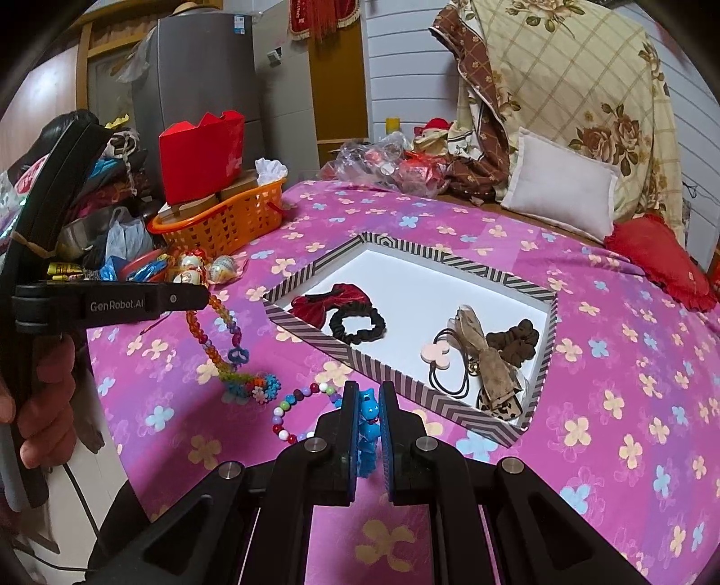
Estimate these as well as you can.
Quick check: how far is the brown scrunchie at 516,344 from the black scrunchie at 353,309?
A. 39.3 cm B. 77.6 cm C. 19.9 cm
C.
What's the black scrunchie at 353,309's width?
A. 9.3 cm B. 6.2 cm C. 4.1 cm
B.
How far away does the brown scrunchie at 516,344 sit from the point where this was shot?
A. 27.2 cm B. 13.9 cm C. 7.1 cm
A.
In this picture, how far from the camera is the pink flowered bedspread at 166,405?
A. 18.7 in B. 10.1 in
B.
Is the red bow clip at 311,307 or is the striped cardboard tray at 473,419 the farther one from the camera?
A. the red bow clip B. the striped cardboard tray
A.
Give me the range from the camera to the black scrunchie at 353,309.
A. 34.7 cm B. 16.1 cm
A.
